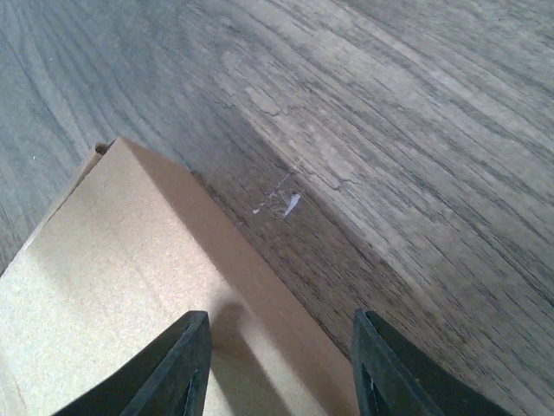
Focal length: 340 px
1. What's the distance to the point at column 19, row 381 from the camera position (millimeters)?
~122 mm.
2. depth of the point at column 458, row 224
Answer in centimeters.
~12 cm.
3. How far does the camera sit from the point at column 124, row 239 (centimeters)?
~11 cm.
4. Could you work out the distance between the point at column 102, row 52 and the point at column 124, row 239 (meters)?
~0.15 m.
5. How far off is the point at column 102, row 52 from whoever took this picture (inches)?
~8 in.
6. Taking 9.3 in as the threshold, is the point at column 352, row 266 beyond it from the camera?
No.
